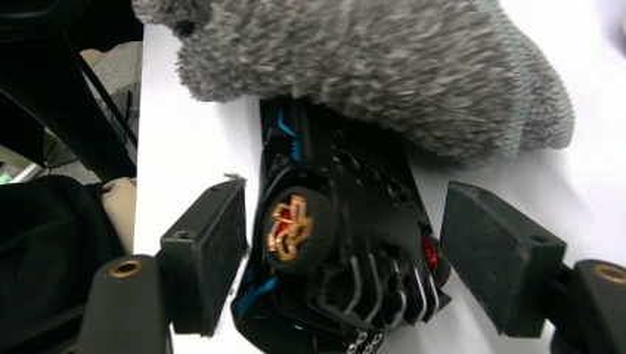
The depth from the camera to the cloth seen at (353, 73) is 111 millimeters.
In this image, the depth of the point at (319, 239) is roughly 92 millimeters.
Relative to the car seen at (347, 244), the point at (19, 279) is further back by 114 millimeters.
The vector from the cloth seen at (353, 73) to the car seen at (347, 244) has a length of 58 millimeters.
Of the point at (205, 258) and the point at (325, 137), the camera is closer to the point at (205, 258).
